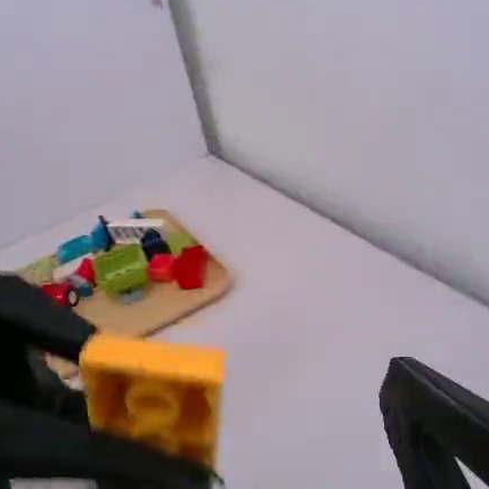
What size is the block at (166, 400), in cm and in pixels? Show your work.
Real span ≈ 3.3 cm
Opposite edges: (85, 387), (218, 409)
Span in pixels = √((218 - 85)² + (409 - 387)²) = 135 px
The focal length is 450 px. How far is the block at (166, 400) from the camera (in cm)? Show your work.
Distance = focal length × real span / span in pixels = 450 × 3.3 / 135 = 11.0 cm
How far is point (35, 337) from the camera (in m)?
0.138
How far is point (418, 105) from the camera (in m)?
0.441
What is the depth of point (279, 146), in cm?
71.1
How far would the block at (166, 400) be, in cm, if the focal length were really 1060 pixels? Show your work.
Distance = focal length × real span / span in pixels = 1060 × 3.3 / 135 = 25.9 cm
